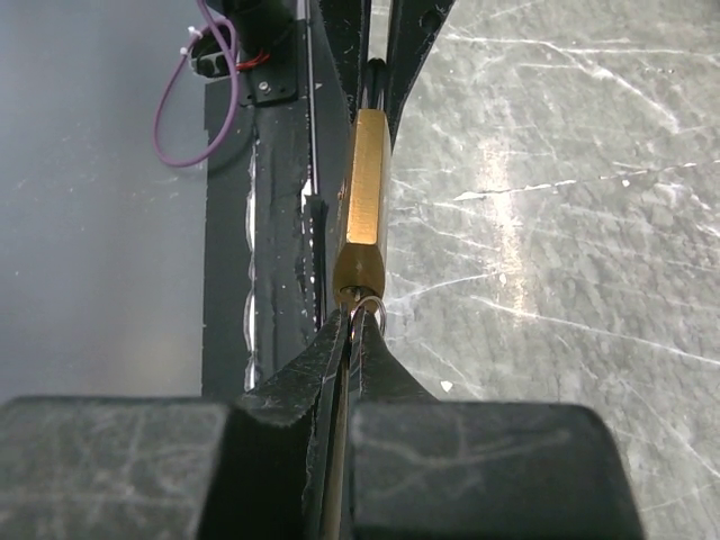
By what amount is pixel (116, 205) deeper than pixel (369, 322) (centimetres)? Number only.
37.3
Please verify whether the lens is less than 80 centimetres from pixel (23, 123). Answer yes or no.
yes
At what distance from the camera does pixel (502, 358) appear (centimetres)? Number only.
37.5
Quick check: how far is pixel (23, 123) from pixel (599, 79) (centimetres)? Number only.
69.5
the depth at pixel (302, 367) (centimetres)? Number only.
9.5
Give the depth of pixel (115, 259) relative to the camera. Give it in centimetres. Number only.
48.0
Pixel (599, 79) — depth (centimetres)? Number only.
43.3
